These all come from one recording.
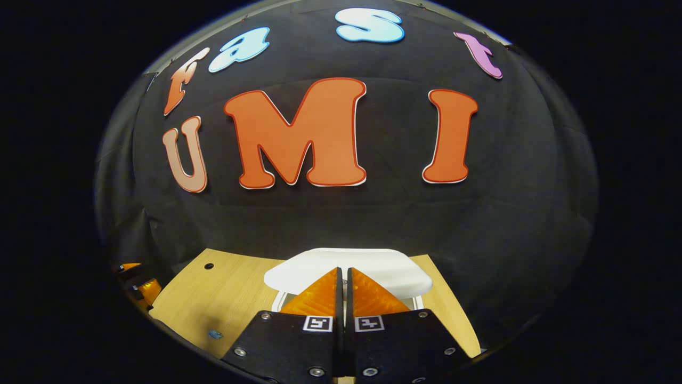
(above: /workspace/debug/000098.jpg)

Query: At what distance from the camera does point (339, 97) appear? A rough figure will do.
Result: 301 mm
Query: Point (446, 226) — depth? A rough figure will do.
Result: 492 mm
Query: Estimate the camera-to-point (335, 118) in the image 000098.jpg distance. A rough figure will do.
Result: 328 mm
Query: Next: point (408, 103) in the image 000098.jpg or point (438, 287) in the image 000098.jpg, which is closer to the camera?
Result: Point (408, 103) in the image 000098.jpg
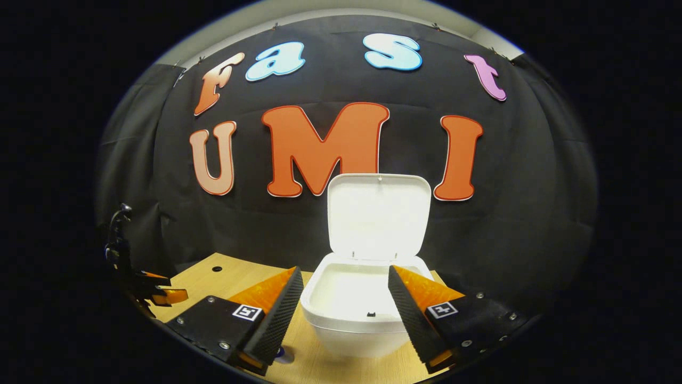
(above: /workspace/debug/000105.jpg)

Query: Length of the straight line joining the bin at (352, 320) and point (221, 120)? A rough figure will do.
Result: 671 mm
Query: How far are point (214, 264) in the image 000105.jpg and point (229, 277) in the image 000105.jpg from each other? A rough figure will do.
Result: 148 mm
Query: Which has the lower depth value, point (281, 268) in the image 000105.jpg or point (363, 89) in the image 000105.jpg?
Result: Point (363, 89) in the image 000105.jpg
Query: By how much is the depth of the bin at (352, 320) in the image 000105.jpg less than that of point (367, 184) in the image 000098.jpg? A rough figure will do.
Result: 258 mm
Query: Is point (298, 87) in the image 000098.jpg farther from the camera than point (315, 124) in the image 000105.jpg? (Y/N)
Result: N
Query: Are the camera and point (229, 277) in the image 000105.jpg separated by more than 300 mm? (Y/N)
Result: Y
